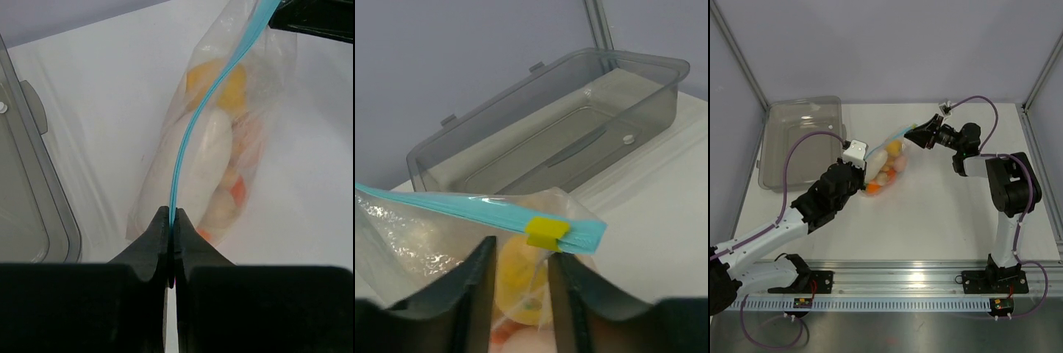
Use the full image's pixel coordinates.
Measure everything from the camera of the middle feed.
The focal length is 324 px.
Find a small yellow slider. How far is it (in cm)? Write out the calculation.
Location: (548, 232)
Opposite edges: (543, 248), (549, 219)
Size in pixels = sqrt((549 - 543)^2 + (248 - 219)^2) = 30 px
True size: about 1.3 cm
Depth = focal length * true size / size in pixels = 324 * 1.3 / 30 = 14.0 cm
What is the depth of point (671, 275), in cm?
32.2
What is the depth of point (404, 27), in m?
0.626
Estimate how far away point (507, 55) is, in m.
0.706
